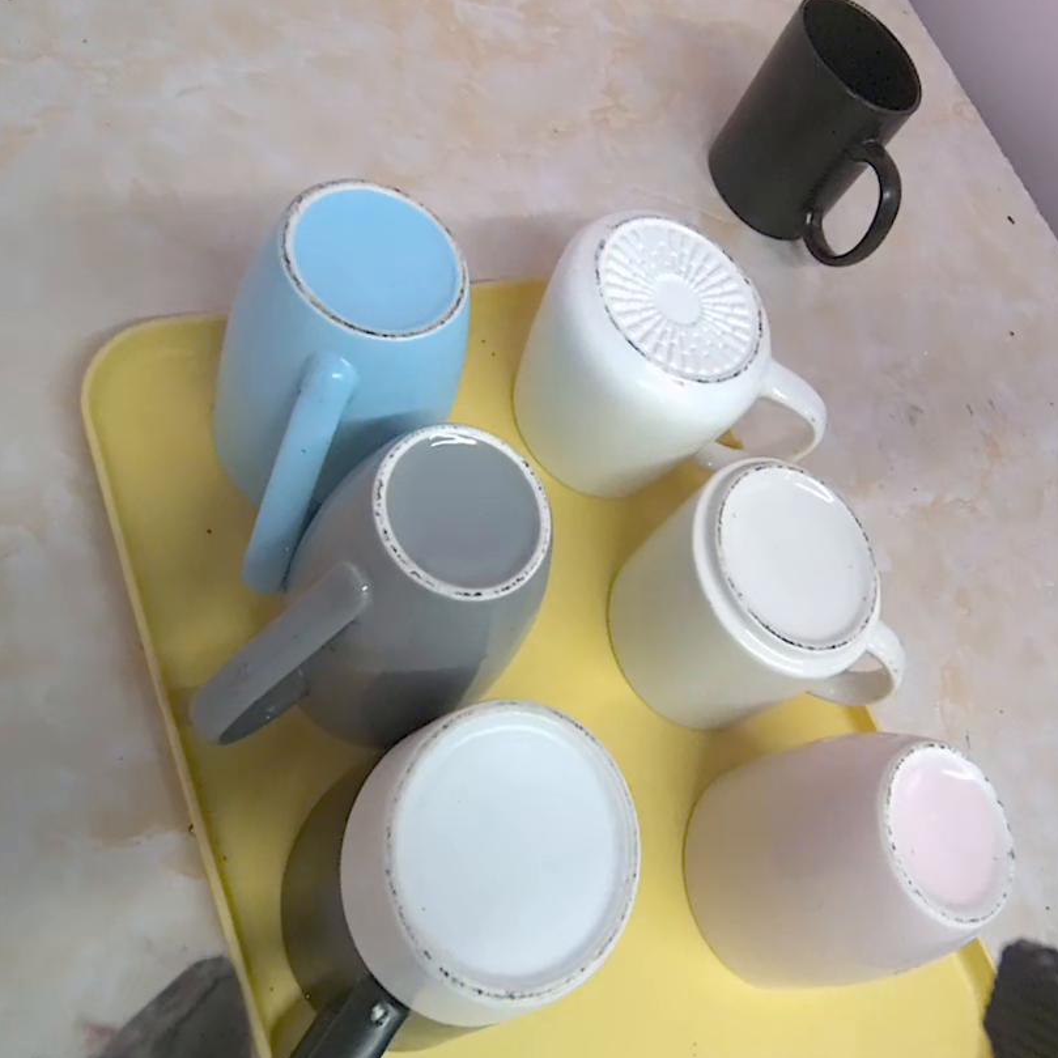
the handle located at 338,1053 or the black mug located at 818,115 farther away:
black mug
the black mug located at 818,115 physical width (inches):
3.7
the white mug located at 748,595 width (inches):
4.2
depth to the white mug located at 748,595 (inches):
12.2
